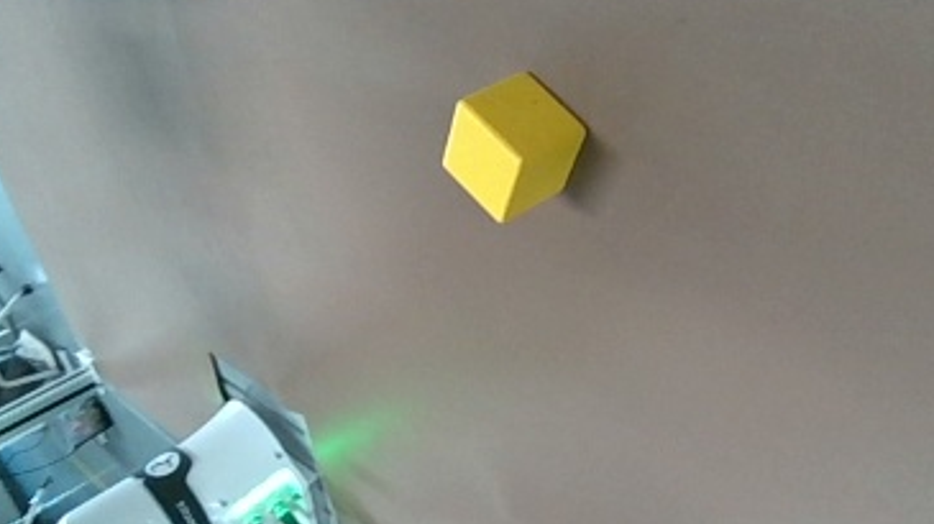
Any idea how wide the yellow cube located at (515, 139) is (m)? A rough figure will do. 0.07 m
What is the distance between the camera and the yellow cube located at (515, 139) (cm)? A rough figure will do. 49 cm
